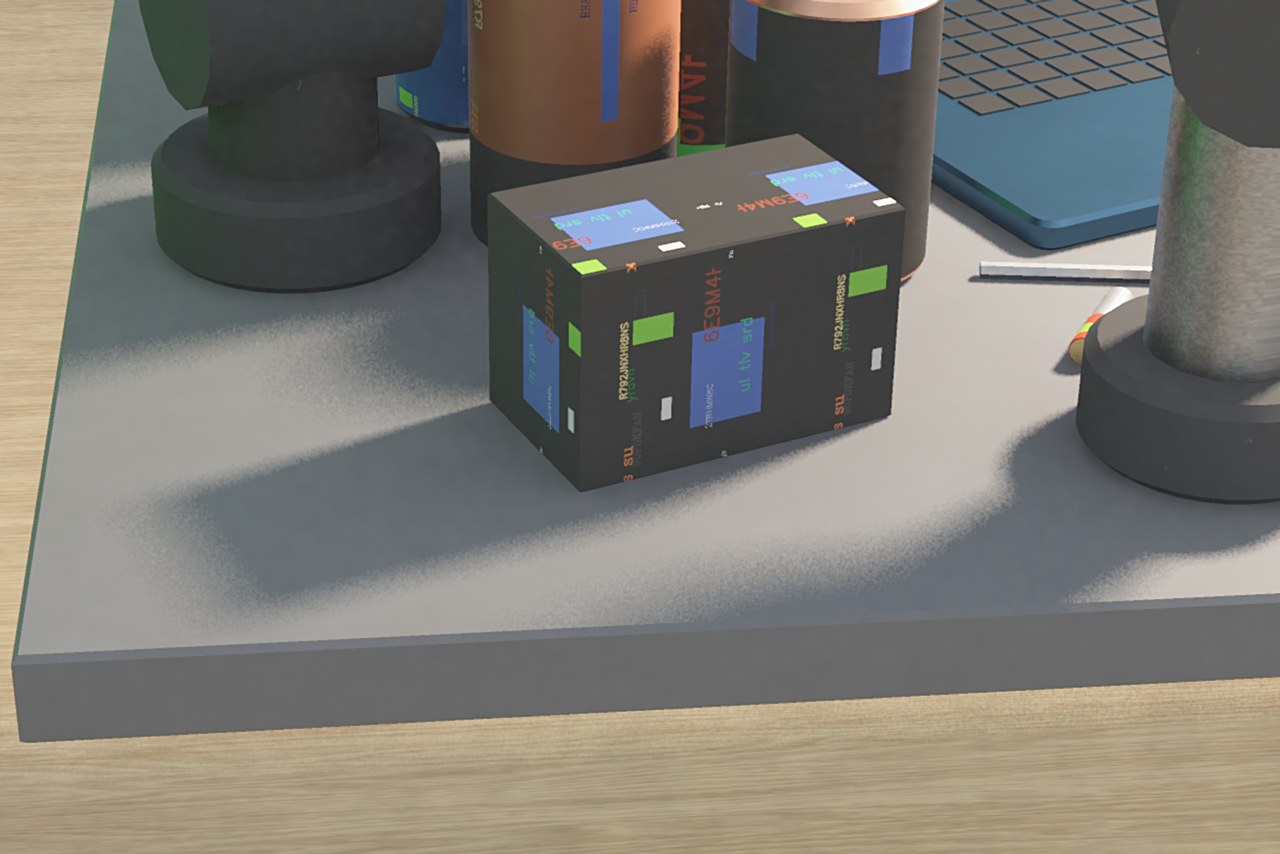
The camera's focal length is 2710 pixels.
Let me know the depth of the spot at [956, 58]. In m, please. 1.127 m
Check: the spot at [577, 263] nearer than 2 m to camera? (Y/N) Y
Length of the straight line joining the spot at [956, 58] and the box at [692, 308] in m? 0.346 m
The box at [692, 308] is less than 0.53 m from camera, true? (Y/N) N
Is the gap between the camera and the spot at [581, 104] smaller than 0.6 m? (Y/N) N
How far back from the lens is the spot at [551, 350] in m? 0.830 m
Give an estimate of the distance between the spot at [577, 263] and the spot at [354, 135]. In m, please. 0.179 m
